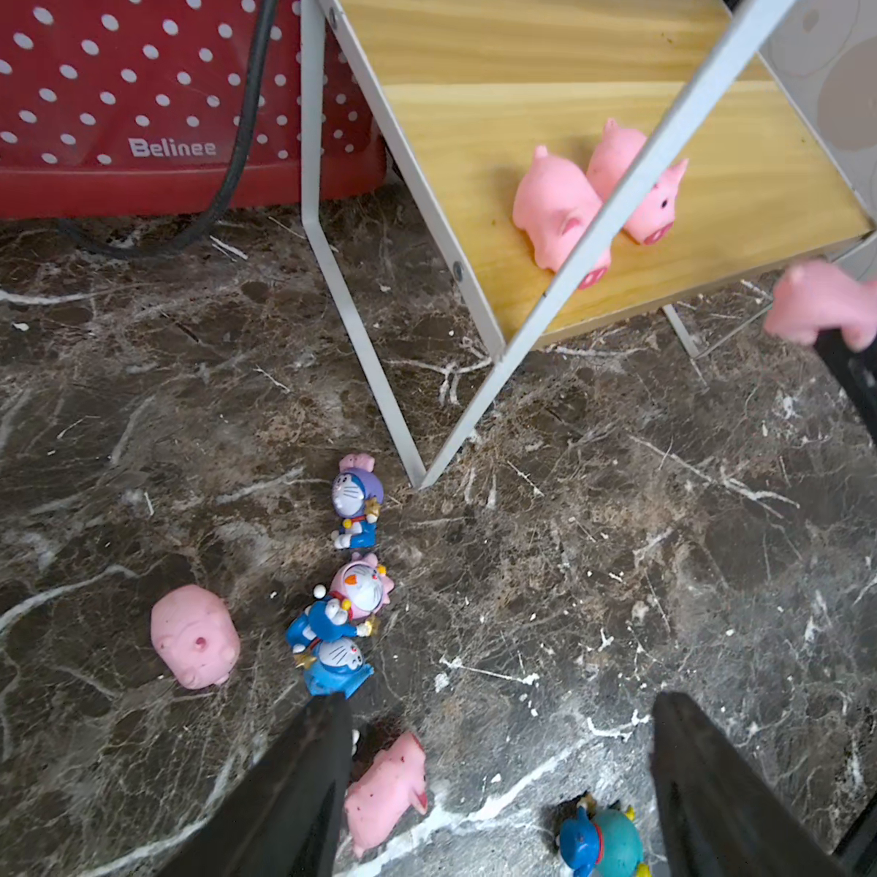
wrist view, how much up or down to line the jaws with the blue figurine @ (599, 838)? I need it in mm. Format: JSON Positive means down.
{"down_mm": 213}
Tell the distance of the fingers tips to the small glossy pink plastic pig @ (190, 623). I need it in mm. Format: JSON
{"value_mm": 200}
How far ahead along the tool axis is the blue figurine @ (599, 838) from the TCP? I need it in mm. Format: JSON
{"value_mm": 83}
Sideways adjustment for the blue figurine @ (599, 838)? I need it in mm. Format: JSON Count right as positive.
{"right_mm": 54}
